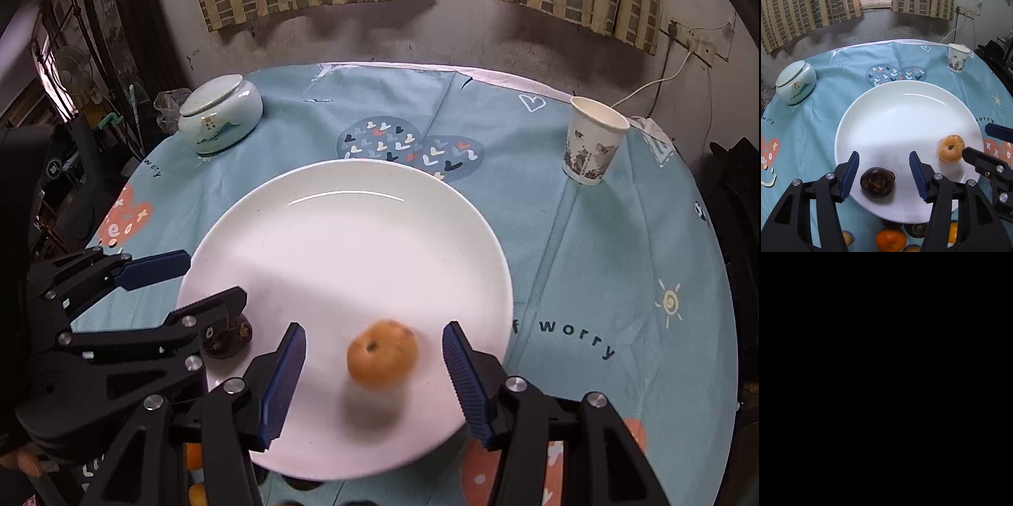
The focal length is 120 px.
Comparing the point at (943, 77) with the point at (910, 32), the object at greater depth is the point at (910, 32).
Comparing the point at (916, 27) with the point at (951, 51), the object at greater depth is the point at (916, 27).
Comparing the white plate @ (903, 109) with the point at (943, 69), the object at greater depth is the point at (943, 69).
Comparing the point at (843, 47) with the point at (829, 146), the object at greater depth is the point at (843, 47).
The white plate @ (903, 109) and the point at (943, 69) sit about 21.6 cm from each other.
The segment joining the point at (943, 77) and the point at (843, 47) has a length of 85.1 cm.
